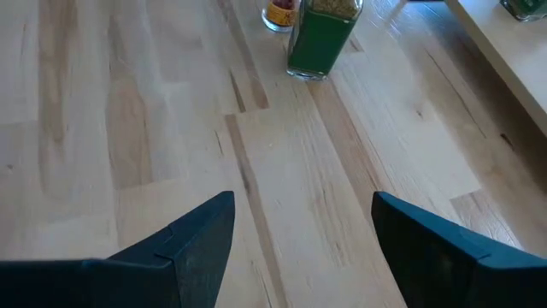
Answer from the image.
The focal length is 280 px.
<question>Seen from my wrist camera, is the green-lidded jar at (327, 16) above or below my line, and how far in centimetres? Use signs: + is up.</question>
<answer>8.3</answer>
<question>Please estimate how far the green-lidded jar at (327, 16) lies ahead of the gripper tips along its pointing axis. In centimetres, please.</question>
<answer>14.9</answer>
<question>Lateral offset, tool tip to the green-lidded jar at (327, 16) in centimetres? Positive means right.</question>
<answer>2.8</answer>
